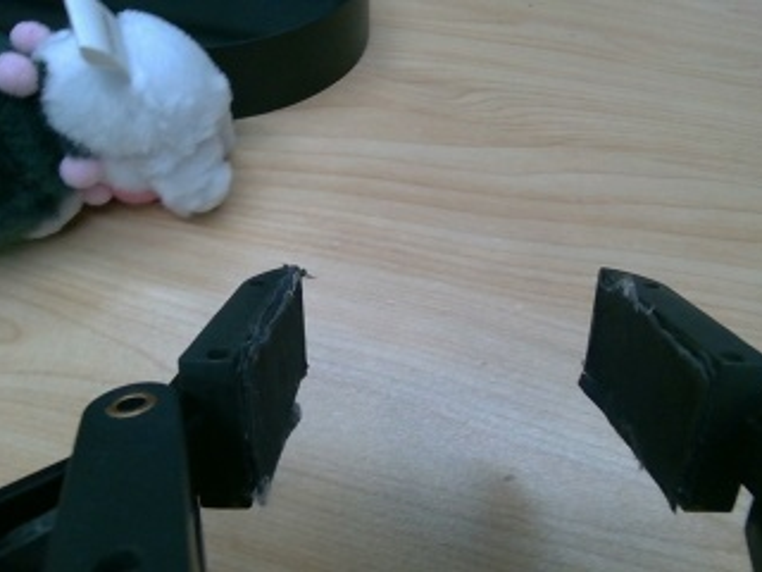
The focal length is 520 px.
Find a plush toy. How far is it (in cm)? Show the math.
Location: (48, 129)
Edges: (53, 34), (70, 217)
Size in pixels = sqrt((70 - 53)**2 + (217 - 34)**2) = 184 px
Actual size ~ 4.9 cm
Distance from the camera = focal length * actual size / size in pixels = 520 * 4.9 / 184 = 13.8 cm
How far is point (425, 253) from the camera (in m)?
0.166
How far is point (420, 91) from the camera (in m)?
0.222
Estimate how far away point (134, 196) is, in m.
0.157
